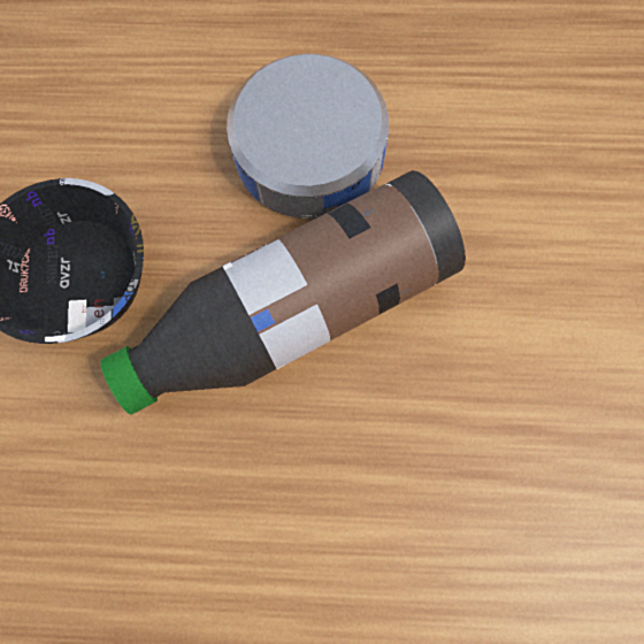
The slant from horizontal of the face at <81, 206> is 70 degrees.
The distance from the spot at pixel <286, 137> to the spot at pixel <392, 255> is 9.0 cm.
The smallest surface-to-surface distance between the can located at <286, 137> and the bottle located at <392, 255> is 0.9 cm.
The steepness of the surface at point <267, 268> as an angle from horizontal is 18 degrees.
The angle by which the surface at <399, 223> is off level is 4 degrees.
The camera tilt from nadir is 15 degrees.
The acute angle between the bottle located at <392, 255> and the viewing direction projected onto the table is 65 degrees.
